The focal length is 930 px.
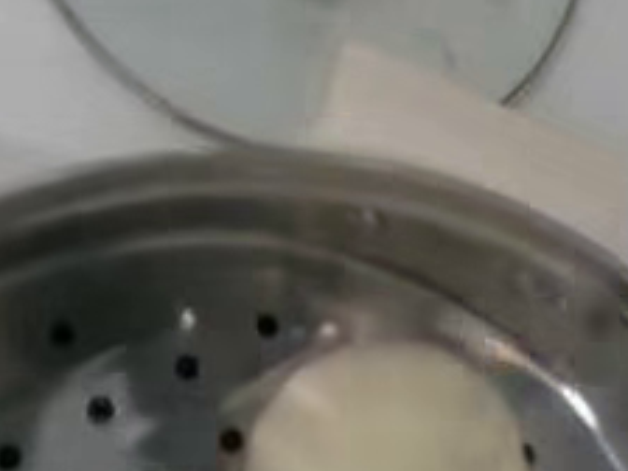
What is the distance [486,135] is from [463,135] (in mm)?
12

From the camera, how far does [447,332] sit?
0.255 meters

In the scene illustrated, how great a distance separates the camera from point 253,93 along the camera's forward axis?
16.51 inches

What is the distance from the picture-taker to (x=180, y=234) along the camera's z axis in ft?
0.829

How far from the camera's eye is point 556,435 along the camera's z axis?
0.250 metres

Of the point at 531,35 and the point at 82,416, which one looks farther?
the point at 531,35

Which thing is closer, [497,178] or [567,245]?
[567,245]

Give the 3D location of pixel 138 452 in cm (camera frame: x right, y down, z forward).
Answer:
(-4.8, 6.0, 25.5)

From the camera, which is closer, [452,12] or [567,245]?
[567,245]

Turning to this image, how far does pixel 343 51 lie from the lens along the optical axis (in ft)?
1.421

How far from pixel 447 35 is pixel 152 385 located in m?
0.259

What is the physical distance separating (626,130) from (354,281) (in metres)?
0.263

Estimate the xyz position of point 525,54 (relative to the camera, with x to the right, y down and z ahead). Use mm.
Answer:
(104, -88, 456)

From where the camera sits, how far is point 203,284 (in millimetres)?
257

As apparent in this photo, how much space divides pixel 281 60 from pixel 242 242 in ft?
0.619

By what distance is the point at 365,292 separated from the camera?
258mm

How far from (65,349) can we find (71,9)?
203 mm

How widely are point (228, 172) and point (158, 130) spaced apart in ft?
0.542

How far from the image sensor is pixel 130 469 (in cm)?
25.4

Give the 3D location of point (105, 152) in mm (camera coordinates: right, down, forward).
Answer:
(-88, -35, 400)

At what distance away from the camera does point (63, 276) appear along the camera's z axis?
250 millimetres
